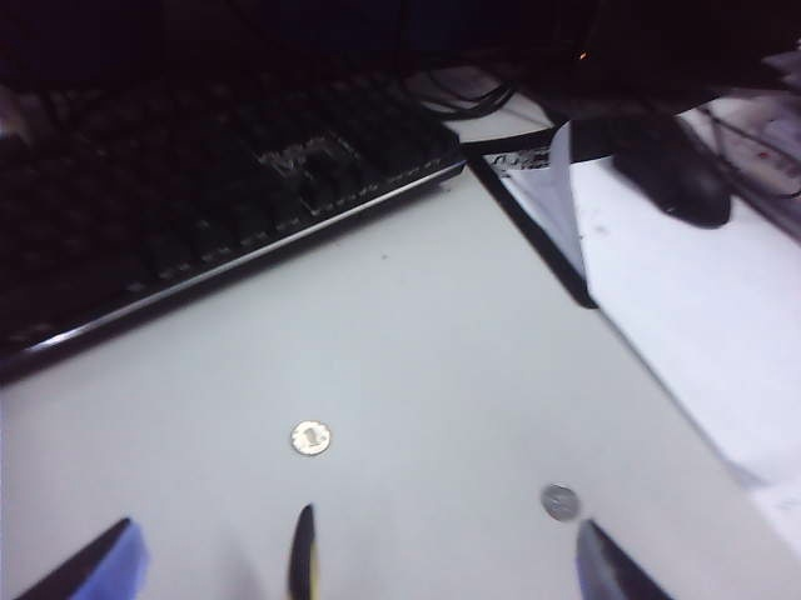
Does the golden coin stretch wider than 0.32 inches?
yep
